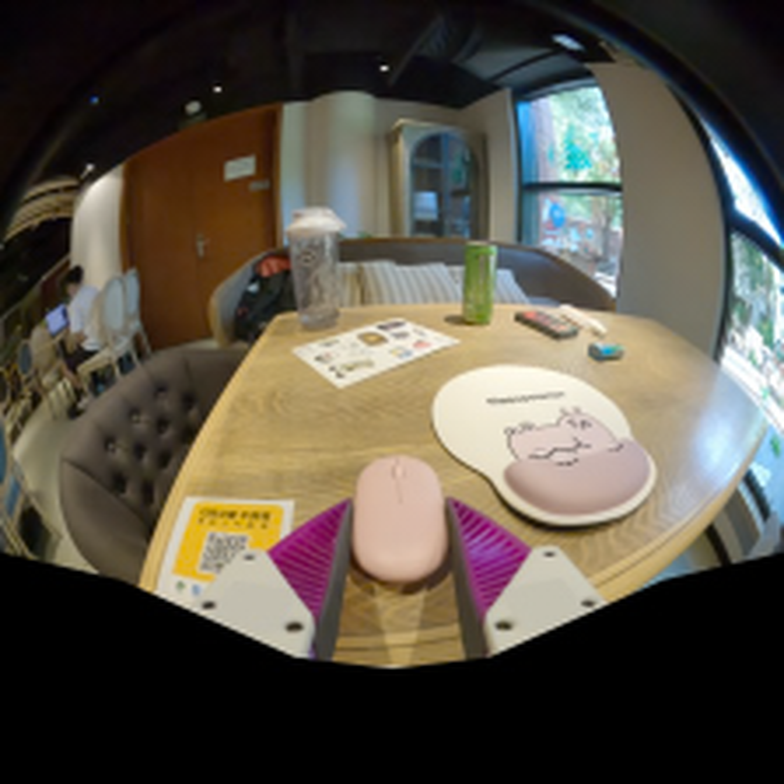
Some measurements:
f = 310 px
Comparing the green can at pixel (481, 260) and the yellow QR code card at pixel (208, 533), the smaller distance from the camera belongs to the yellow QR code card.
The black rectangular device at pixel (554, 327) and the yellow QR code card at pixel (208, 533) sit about 583 millimeters from each other.
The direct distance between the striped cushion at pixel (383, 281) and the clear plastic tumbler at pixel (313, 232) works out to 895 millimeters.
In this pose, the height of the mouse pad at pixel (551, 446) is 18 millimeters.
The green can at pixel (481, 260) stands 142 millimeters high.
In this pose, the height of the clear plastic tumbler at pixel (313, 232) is 202 millimeters.
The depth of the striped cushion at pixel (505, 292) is 1302 millimeters.
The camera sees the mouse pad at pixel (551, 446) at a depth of 248 millimeters.
